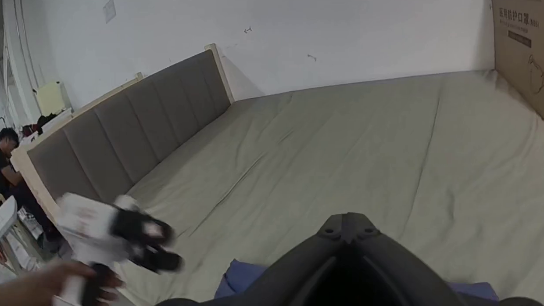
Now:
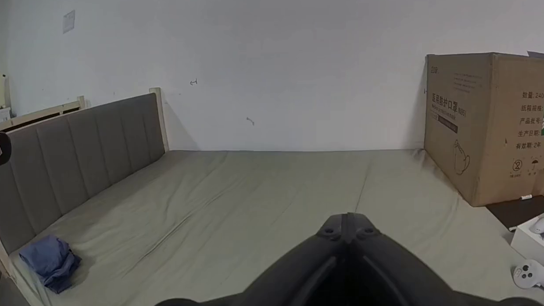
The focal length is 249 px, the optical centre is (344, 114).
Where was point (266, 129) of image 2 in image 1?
[330, 63]
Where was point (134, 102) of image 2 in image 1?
[190, 62]
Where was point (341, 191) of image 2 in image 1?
[414, 116]
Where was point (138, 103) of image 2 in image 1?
[195, 62]
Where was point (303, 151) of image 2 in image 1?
[370, 81]
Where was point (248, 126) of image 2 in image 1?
[310, 63]
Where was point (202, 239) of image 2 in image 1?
[274, 179]
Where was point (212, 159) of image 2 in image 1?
[278, 102]
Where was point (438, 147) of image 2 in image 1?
[511, 65]
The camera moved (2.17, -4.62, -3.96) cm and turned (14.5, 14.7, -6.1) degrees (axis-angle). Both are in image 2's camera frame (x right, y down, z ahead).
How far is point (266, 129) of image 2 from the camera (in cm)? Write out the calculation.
Match in image 1: (330, 63)
Lens distortion: small
Corrected for the turn = (330, 63) rotated by (-14.5, -14.7, 6.1) degrees = (267, 121)
Disparity in y = 121 - 129 = -8 px, too small to triangulate
Depth ~ 126.7 cm
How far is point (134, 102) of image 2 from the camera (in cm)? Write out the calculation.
Match in image 1: (190, 62)
Lens distortion: too large to triangulate
Depth ~ 97.1 cm
